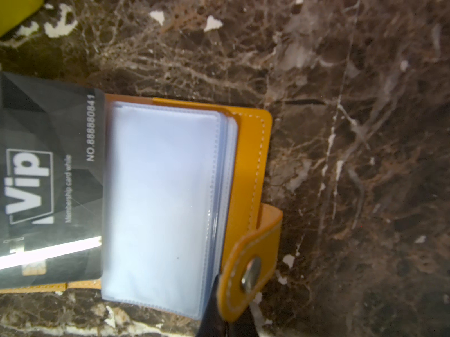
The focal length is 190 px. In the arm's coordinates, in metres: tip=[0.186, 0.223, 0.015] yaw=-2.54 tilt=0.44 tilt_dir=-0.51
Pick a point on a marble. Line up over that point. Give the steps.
Marble: pixel (371, 77)
Where the gripper would land: (226, 275)
Gap right in the image ≈ 0.063 m
Gap up in the image ≈ 0.090 m
Image right, in the arm's axes = (cos(yaw), sin(yaw)) = (cos(-2.54), sin(-2.54)) = (-0.824, -0.566)
Image up, in the arm's axes = (-sin(yaw), cos(yaw)) = (0.566, -0.824)
Move = gap right × image right + gap up × image up = 0.063 × (-0.824, -0.566) + 0.090 × (0.566, -0.824) = (-0.001, -0.110) m
Goal = tip + move = (0.186, 0.223) + (-0.001, -0.110) = (0.185, 0.113) m
Length of the move = √((-0.001)² + (-0.110)²) = 0.110 m
Lined up to begin with (within 0.02 m)? 0.110 ≥ 0.02, so no
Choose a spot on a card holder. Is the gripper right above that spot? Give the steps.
Card holder: pixel (170, 146)
Where the gripper would land: (226, 275)
Gap right in the image ≈ -0.022 m
Gap up in the image ≈ 0.063 m
Image right, in the arm's axes = (cos(yaw), sin(yaw)) = (cos(-2.54), sin(-2.54)) = (-0.824, -0.566)
Image up, in the arm's axes = (-sin(yaw), cos(yaw)) = (0.566, -0.824)
Move = gap right × image right + gap up × image up = -0.022 × (-0.824, -0.566) + 0.063 × (0.566, -0.824) = (0.054, -0.039) m
Goal = tip + move = (0.186, 0.223) + (0.054, -0.039) = (0.240, 0.184) m
Length of the move = √(0.054² + (-0.039)²) = 0.067 m
Lined up (within 0.02 m)? 0.067 ≥ 0.02, so no
